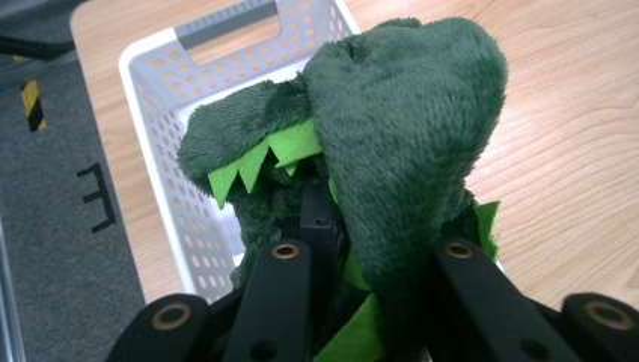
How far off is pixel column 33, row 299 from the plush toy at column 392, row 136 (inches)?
It's about 45.1 inches.
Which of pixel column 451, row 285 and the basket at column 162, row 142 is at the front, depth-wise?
Pixel column 451, row 285 is closer.
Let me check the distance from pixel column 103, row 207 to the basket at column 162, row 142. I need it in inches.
Estimated: 32.7 inches.
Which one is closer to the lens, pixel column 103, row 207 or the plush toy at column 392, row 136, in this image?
The plush toy at column 392, row 136 is closer to the camera.
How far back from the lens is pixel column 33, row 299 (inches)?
33.6 inches, roughly.
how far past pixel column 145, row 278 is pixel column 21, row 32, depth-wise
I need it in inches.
Roughly 31.5 inches.
